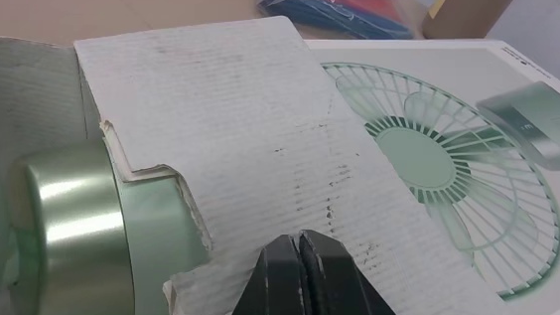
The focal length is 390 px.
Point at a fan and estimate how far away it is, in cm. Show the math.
Location: (466, 170)
Edges: (384, 69), (548, 273)
Apparent span = sqrt((548 - 384)^2 + (273 - 69)^2) = 262 px
True span ≈ 10.7 cm
Depth = focal length * true span / apparent span = 390 * 10.7 / 262 = 15.9 cm
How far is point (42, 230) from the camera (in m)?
0.099
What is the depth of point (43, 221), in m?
0.099
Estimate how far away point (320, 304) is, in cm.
6.8
